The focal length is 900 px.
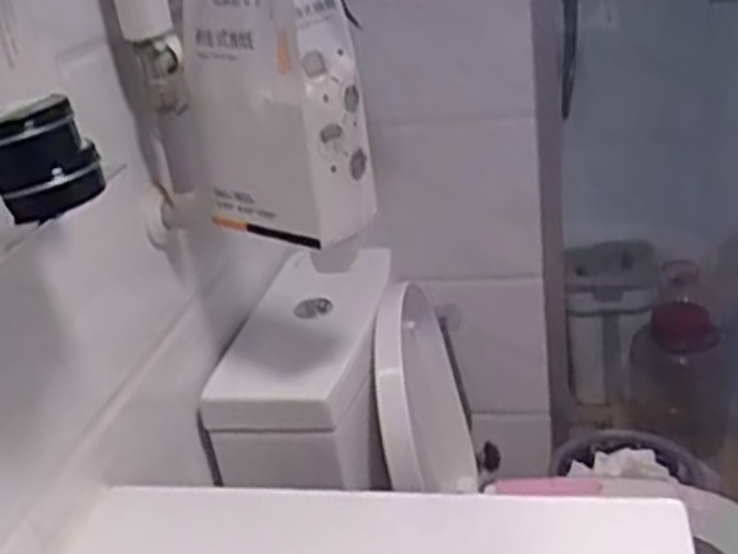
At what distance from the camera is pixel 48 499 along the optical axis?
0.76m

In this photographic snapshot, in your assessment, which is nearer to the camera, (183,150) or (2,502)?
(2,502)

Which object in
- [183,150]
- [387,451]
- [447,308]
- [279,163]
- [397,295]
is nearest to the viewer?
[279,163]

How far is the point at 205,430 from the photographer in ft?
3.37

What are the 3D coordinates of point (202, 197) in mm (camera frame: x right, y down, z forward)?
(-176, -84, 954)

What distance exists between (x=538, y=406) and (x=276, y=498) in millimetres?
1073

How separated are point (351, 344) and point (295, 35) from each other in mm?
369

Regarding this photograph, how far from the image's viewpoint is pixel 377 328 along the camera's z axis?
3.523 feet

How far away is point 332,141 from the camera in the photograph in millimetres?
832

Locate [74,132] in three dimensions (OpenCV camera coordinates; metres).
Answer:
(-0.189, -0.093, 0.581)

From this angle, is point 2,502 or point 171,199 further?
point 171,199

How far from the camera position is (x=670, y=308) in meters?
2.21

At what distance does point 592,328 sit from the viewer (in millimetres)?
2335

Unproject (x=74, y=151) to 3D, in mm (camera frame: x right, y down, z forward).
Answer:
(-190, -81, 584)

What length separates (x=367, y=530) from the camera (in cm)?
78.4

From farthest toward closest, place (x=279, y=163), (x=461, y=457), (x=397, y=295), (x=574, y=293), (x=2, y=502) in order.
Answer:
1. (x=574, y=293)
2. (x=461, y=457)
3. (x=397, y=295)
4. (x=279, y=163)
5. (x=2, y=502)

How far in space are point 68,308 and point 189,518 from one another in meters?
0.22

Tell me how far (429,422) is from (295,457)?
16.16 inches

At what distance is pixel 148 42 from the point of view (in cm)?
84.4

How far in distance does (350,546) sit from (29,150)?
44.0 cm

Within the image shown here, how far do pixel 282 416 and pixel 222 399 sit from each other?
0.231 feet

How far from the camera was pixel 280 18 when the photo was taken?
80.1 centimetres

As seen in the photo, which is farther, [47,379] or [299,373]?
[299,373]
